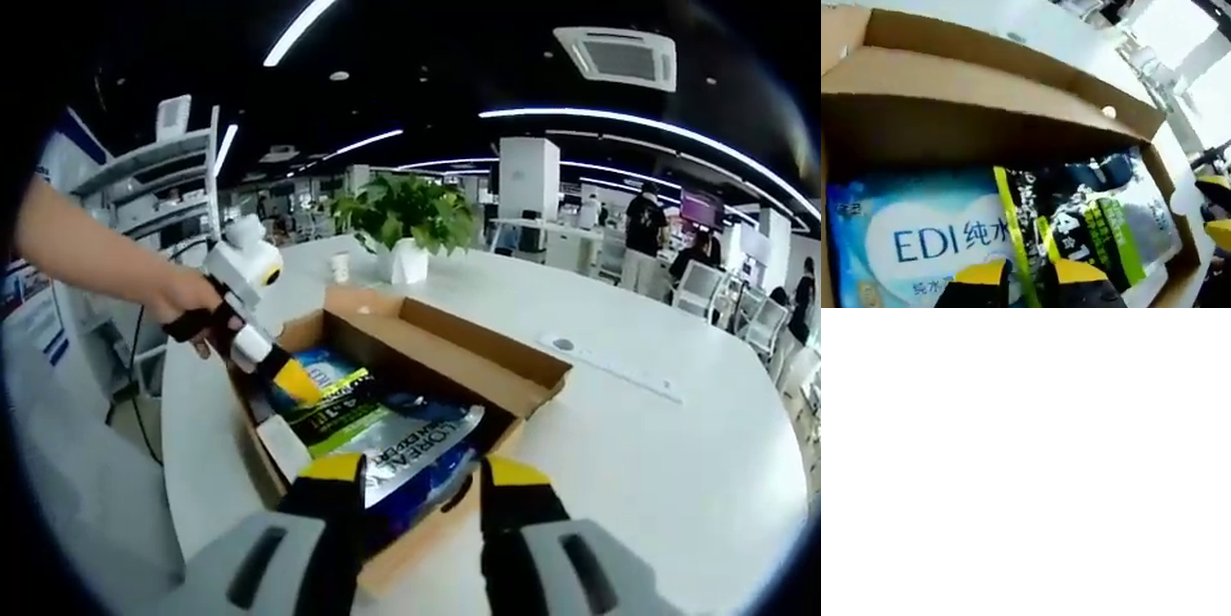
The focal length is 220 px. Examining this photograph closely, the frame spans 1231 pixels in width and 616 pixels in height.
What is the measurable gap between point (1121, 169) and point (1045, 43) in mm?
381

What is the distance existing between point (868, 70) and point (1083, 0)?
338.0cm

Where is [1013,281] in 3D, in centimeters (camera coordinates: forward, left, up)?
(11.6, 0.7, -7.5)

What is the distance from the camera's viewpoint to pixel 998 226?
0.14m

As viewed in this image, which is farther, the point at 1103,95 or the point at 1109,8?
the point at 1109,8

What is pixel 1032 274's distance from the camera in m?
0.12

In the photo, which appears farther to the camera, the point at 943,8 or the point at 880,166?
the point at 943,8

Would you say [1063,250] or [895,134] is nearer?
[895,134]

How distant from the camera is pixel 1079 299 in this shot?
0.206 ft

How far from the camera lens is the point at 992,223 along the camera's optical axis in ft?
0.44

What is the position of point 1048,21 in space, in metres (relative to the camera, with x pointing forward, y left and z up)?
(0.601, -0.068, 0.411)

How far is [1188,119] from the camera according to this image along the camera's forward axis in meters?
1.83

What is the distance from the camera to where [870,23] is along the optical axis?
14.8cm

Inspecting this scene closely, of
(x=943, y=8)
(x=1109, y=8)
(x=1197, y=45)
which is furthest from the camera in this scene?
(x=1197, y=45)

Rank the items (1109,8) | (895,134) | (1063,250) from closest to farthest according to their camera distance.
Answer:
(895,134) < (1063,250) < (1109,8)

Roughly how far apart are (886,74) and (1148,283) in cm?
23.2

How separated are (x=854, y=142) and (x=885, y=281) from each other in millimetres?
71

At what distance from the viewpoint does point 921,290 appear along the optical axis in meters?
0.09

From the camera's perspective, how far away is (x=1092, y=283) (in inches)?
2.90

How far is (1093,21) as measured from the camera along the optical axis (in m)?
2.99

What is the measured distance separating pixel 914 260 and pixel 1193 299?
49.3cm

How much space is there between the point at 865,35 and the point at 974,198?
0.19 metres

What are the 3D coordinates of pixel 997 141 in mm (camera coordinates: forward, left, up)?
(134, 18, 8)
